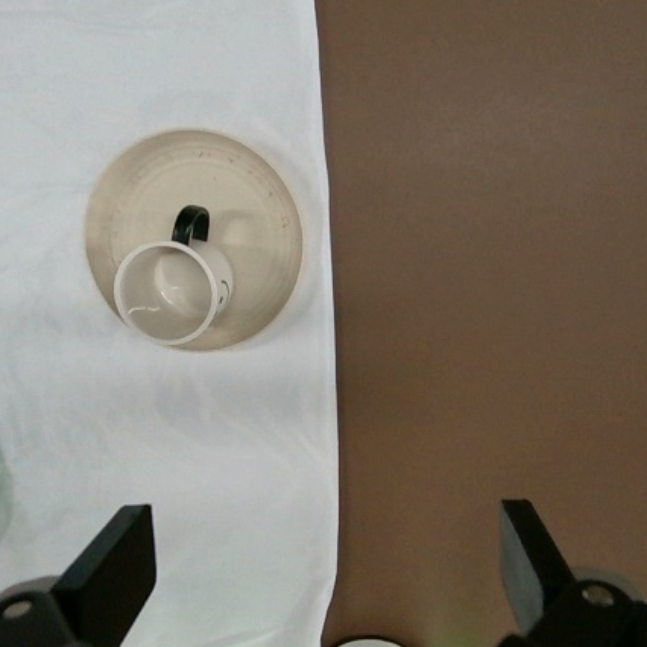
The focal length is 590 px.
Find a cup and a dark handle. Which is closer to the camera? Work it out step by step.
Cup: pixel (172, 284), depth ≈ 61.6 cm
Dark handle: pixel (192, 224), depth ≈ 54.6 cm
Comparison: 54.6 < 61.6
Closer: dark handle
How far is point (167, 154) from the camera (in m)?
0.60
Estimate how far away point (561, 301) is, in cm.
61.2
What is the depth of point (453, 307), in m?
0.62
